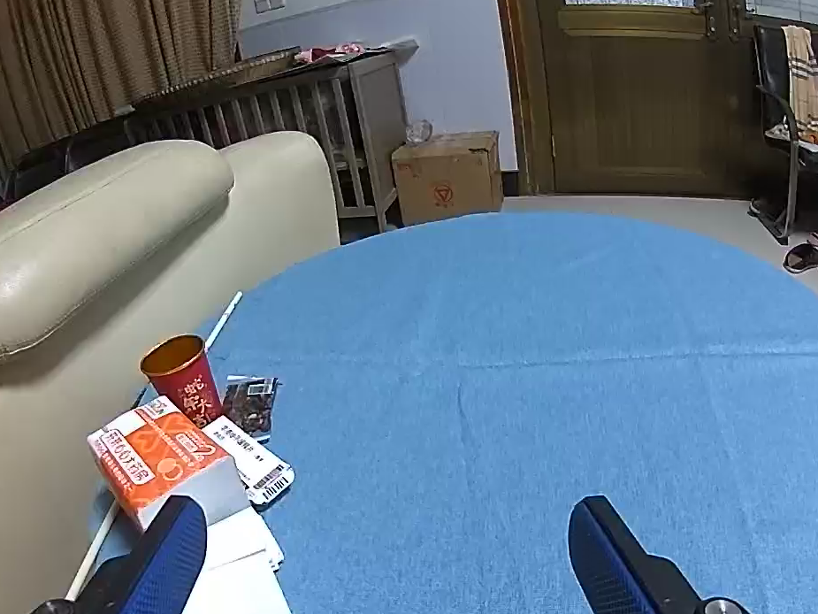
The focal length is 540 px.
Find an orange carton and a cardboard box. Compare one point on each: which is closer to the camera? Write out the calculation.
Orange carton: pixel (160, 464), depth ~ 38.2 cm
Cardboard box: pixel (446, 176), depth ~ 230.1 cm
Compare the depths: 38.2 < 230.1
Closer to the camera: orange carton
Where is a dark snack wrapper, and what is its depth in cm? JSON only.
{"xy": [250, 402], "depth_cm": 54.1}
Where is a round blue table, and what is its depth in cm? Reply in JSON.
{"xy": [561, 387], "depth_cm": 49.1}
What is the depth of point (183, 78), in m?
2.689
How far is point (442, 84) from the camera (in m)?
2.454
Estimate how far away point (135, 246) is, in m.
0.582
